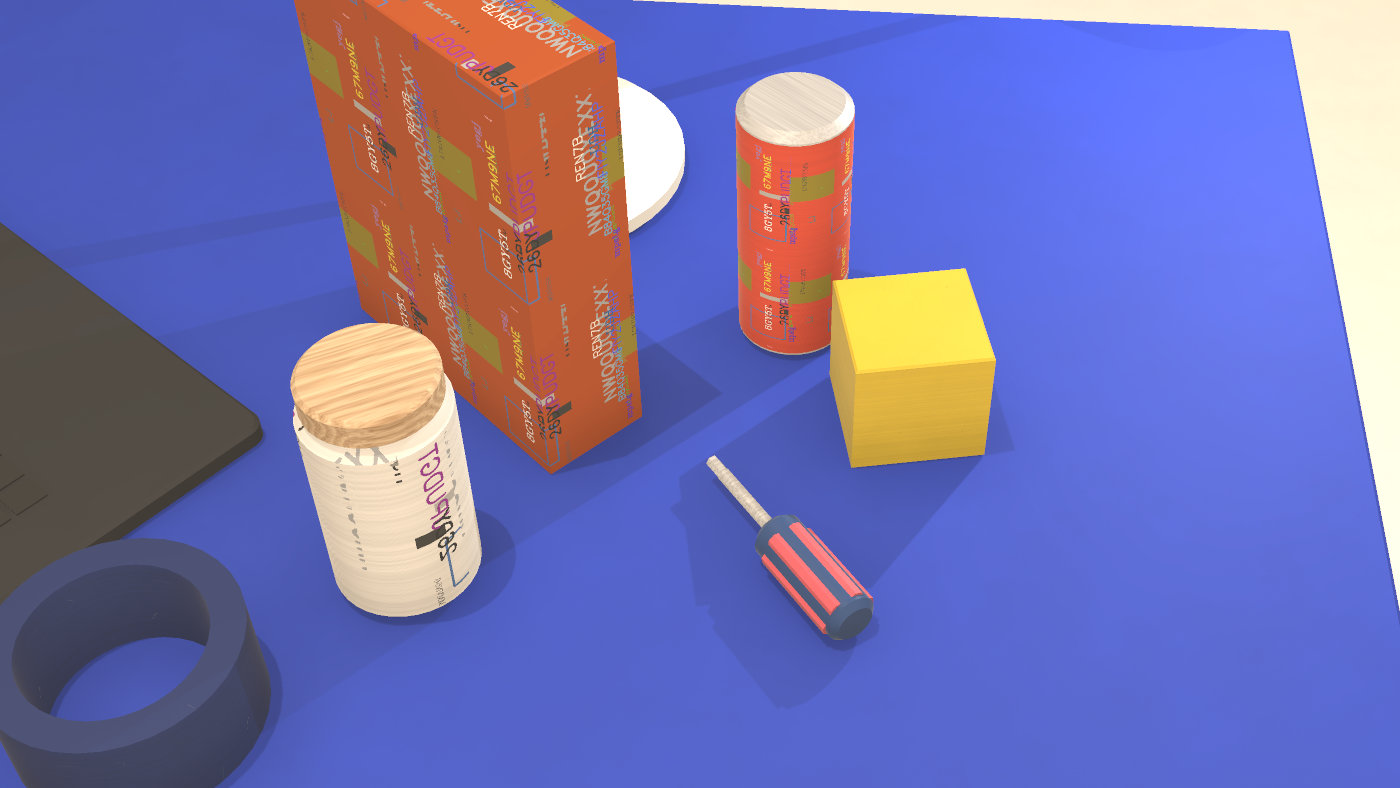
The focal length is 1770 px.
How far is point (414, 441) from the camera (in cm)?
68.6
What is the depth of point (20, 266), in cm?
90.8
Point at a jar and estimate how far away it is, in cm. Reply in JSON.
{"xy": [387, 468], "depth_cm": 68.4}
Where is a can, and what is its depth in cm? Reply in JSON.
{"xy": [792, 208], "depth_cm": 79.3}
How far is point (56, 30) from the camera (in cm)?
108.5
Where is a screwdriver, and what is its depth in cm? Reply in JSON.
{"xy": [805, 566], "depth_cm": 73.8}
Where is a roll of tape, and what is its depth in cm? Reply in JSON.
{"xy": [110, 616], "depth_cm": 73.4}
